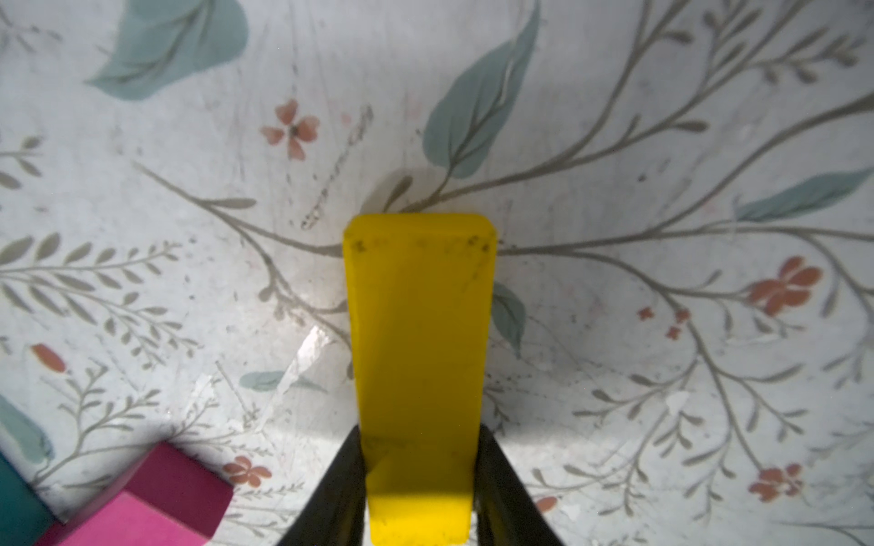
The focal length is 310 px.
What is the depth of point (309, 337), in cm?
8.2
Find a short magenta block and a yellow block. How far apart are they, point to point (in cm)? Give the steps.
Short magenta block: pixel (165, 503), depth ≈ 8.7 cm
Yellow block: pixel (417, 456), depth ≈ 8.0 cm
Gap in the image plane ≈ 7.4 cm
Depth gap = 8.7 − 8.0 = 0.7 cm
Distance = √(gap in the image plane² + depth gap²) = √(7.4² + 0.7²) = 7.4 cm
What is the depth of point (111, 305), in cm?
7.8
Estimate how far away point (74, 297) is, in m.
0.08
